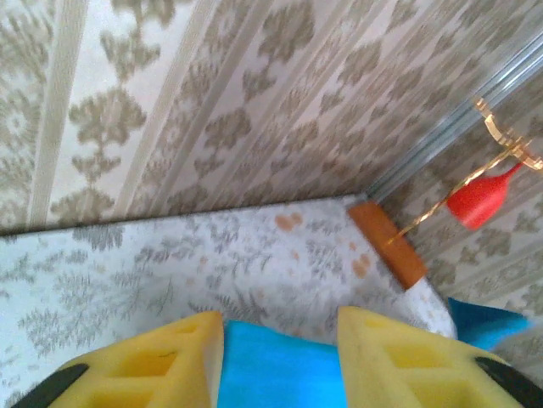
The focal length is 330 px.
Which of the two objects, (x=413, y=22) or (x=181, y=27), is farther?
(x=413, y=22)

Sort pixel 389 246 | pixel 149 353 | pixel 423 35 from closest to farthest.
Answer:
pixel 149 353
pixel 423 35
pixel 389 246

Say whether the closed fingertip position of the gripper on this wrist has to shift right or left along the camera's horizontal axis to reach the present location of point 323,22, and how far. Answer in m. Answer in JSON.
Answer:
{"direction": "right", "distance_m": 0.050}

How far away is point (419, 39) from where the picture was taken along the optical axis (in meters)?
0.45

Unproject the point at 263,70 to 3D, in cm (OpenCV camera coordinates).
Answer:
(-1.2, -14.5, 35.7)

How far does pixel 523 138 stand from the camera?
670 mm

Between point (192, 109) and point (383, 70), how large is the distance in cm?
28.6

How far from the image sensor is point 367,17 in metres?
0.37

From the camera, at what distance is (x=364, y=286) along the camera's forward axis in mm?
633

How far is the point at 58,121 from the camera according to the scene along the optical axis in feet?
0.94

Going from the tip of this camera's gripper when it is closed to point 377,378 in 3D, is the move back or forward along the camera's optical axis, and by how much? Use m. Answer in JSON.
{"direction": "back", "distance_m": 0.034}

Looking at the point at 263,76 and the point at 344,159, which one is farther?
the point at 344,159

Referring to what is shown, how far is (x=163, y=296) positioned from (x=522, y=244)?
71.3 cm

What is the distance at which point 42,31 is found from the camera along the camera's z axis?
22.6cm

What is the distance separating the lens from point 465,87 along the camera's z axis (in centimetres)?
65.1

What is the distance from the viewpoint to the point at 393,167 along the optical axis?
0.84 m

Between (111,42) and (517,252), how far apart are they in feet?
2.65

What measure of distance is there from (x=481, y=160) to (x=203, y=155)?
2.052 ft

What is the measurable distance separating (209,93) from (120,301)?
0.25 m

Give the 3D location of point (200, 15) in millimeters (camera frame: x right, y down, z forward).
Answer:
(-61, -156, 272)

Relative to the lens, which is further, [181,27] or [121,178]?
[121,178]

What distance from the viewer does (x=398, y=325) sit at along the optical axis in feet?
0.25

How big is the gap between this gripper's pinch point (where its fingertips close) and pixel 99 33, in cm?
25.9

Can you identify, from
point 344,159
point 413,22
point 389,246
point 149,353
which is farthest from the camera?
point 389,246

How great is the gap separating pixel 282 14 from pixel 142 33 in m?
0.13

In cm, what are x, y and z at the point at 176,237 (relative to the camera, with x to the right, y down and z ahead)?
(-13.8, 4.6, 46.4)

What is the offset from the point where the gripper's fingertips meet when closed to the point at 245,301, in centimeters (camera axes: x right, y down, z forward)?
(-4.2, 10.1, 37.0)
